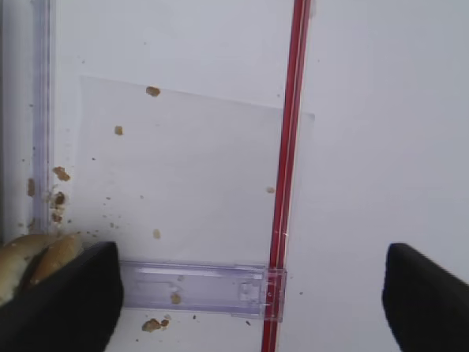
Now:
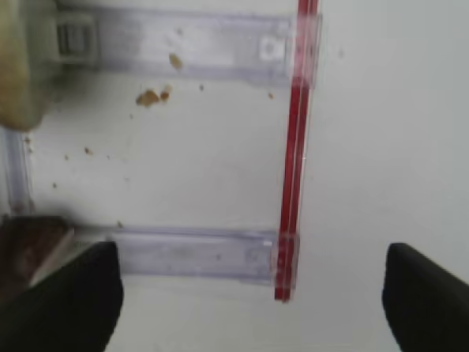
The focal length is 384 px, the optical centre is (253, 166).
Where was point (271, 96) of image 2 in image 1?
[248, 326]
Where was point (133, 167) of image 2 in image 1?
out of view
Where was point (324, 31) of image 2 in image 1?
[288, 280]
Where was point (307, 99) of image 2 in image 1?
[276, 327]
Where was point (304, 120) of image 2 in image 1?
[274, 343]
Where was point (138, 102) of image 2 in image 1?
[144, 329]
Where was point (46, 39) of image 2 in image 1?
hidden
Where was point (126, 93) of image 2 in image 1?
[136, 324]
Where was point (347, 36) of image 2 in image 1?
[305, 284]
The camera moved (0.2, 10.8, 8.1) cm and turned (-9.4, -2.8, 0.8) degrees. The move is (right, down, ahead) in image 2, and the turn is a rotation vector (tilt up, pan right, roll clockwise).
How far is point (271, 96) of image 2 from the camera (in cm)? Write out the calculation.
Match in image 1: (248, 326)
Lens distortion: small
Without the rotation = (248, 326) rotated by (9.4, 2.8, -0.8) degrees = (268, 256)
Shift in y = 256 - 96 = 160 px
Pixels from centre = 256 - 166 = 90 px
Depth = (focal length * move down - pixels from centre * move ahead) / shift = (384 * 10.8 - 90 * 8.1) / 160 = (4147.2 - 729) / 160 = 3418.2 / 160 = 21.4 cm
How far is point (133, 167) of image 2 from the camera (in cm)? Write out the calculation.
Match in image 1: out of view, so can't triangulate
Estimated depth ≈ 23.0 cm
